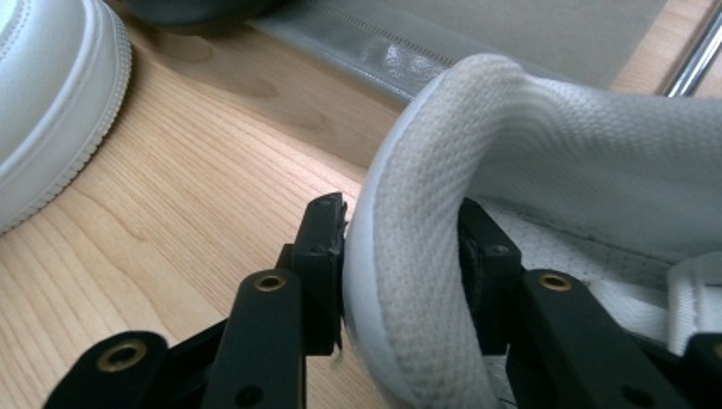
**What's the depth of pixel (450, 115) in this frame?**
7.4 centimetres

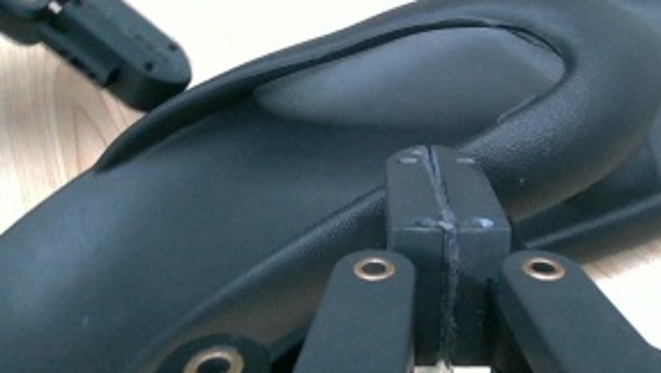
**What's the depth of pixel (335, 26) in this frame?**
22.7 centimetres

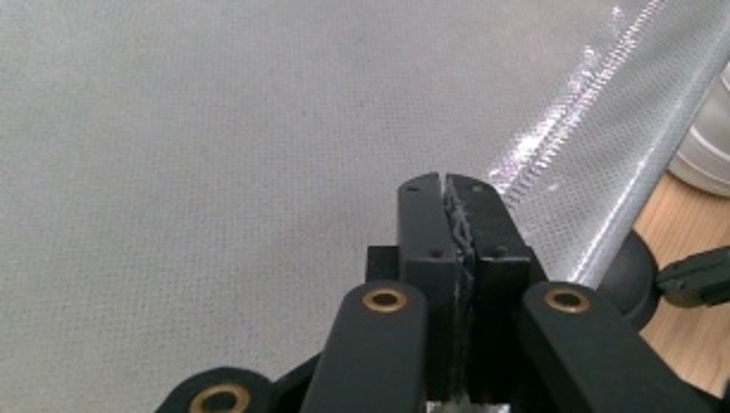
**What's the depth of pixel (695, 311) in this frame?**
30.6 centimetres

